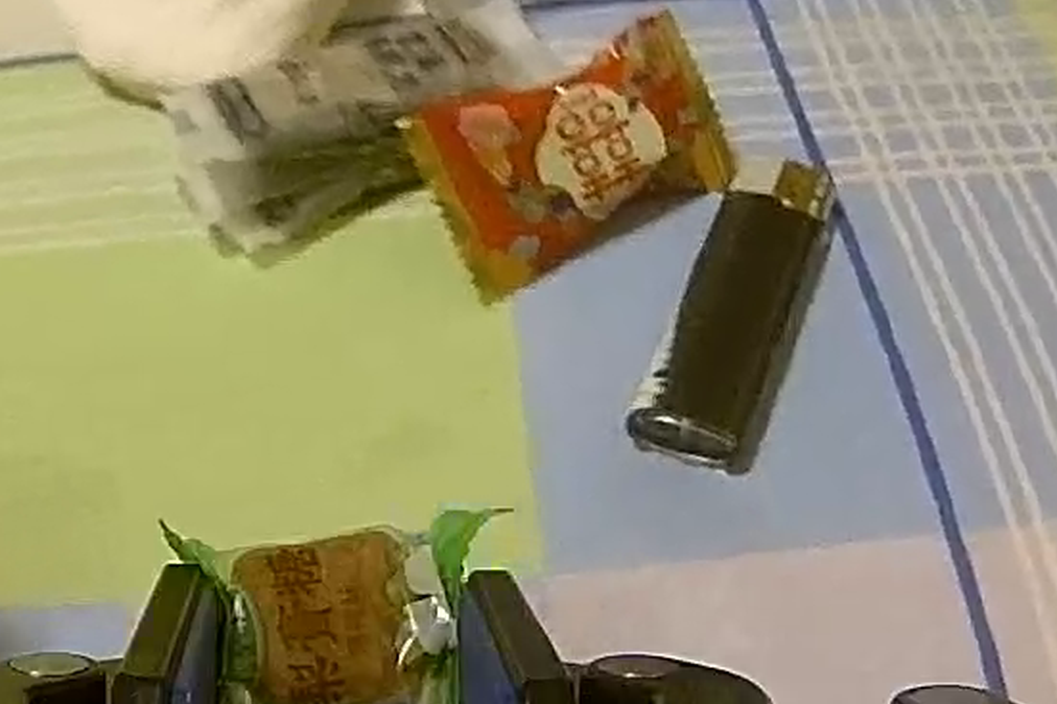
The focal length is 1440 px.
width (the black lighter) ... 24 mm
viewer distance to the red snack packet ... 295 mm
